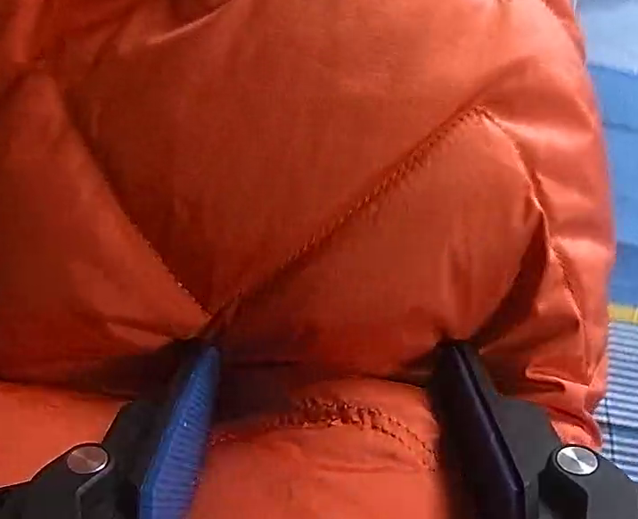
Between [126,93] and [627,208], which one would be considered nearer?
[126,93]

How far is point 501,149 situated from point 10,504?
0.106m

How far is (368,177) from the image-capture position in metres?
0.097

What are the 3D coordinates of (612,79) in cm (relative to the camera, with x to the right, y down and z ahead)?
(16.2, -9.7, 26.0)

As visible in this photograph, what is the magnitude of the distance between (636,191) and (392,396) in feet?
0.588

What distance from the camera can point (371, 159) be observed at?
0.095 metres

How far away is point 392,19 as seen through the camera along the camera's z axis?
0.092 meters

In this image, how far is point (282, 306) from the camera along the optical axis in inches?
4.10

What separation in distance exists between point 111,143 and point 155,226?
1.8 centimetres

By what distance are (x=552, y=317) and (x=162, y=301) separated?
0.079 metres

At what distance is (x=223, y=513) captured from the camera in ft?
0.303

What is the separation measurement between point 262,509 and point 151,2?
0.097m

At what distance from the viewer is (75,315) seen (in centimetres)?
10.5

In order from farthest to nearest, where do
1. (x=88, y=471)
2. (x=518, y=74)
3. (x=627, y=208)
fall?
(x=627, y=208), (x=518, y=74), (x=88, y=471)

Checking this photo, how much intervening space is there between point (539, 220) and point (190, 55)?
0.072 meters

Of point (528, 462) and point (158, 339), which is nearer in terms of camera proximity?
point (528, 462)

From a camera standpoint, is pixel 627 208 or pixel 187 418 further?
pixel 627 208

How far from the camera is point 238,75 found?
3.60 inches

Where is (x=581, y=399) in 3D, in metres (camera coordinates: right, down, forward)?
(0.056, 0.031, 0.107)

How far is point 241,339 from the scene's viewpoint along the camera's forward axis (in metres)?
0.110

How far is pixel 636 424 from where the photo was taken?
6.45 inches

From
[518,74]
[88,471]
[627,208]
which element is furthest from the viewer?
[627,208]

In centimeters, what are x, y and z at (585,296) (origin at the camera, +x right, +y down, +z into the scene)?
(5.9, 0.9, 11.1)
